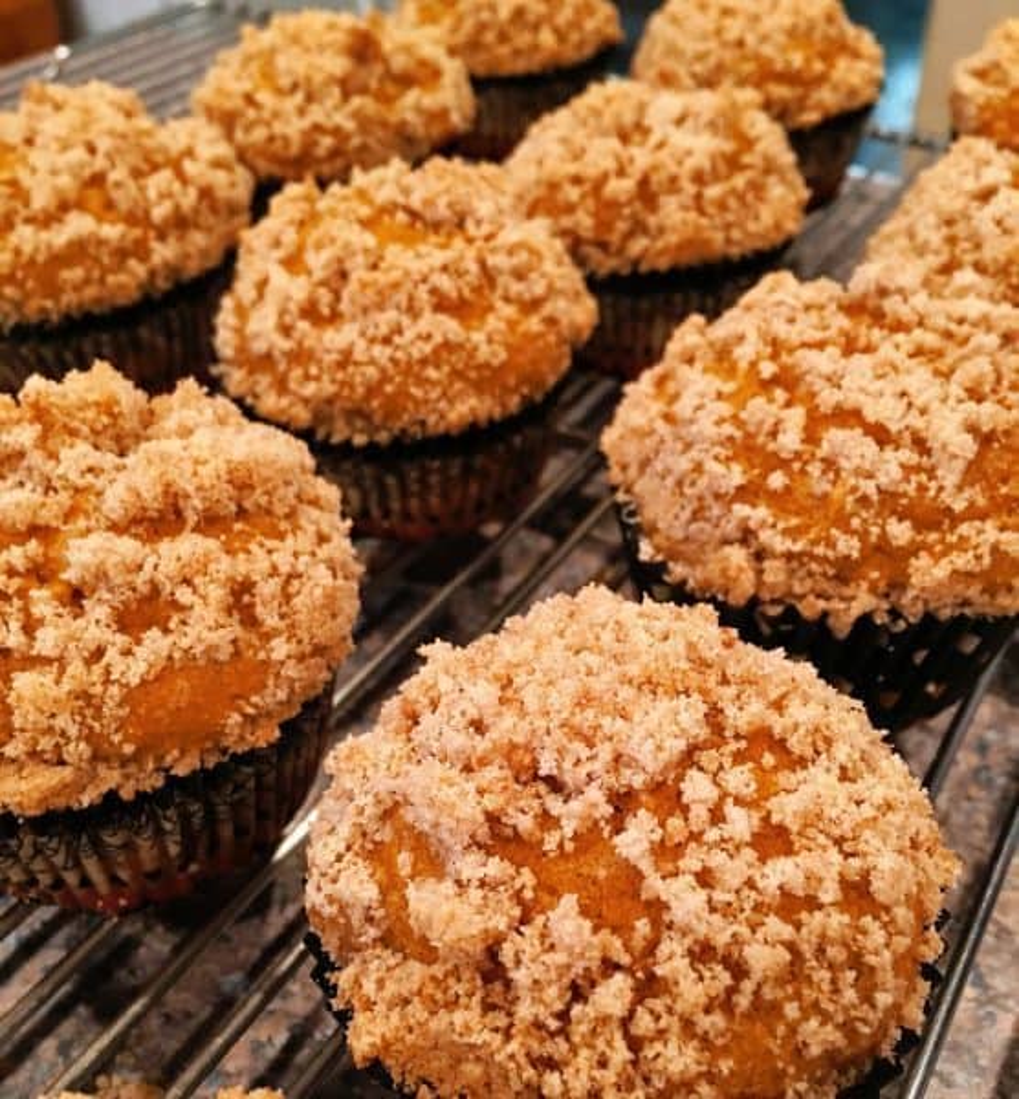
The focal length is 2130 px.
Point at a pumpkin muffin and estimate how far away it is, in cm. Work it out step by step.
Position in the image: (336, 96)
Edges: (193, 96), (468, 92)
Apparent span = √((468 - 193)² + (96 - 92)²) = 275 px
Real span ≈ 6.8 cm
Depth = focal length × real span / apparent span = 2130 × 6.8 / 275 = 52.7 cm
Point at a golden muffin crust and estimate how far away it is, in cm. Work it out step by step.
Position in the image: (625, 869)
Edges: (312, 847), (944, 885)
Apparent span = √((944 - 312)² + (885 - 847)²) = 633 px
Real span ≈ 9.0 cm
Depth = focal length × real span / apparent span = 2130 × 9.0 / 633 = 30.3 cm
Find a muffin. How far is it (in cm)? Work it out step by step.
Position in the image: (404, 330)
Edges: (294, 184), (517, 473)
Apparent span = √((517 - 294)² + (473 - 184)²) = 365 px
Real span ≈ 7.2 cm
Depth = focal length × real span / apparent span = 2130 × 7.2 / 365 = 42.0 cm
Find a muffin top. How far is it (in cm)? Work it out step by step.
Position in the image: (834, 451)
Edges: (603, 447), (1014, 451)
Apparent span = √((1014 - 603)² + (451 - 447)²) = 411 px
Real span ≈ 7.1 cm
Depth = focal length × real span / apparent span = 2130 × 7.1 / 411 = 36.8 cm
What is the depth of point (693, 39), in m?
0.552
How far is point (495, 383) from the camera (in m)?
0.418
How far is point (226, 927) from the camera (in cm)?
37.0
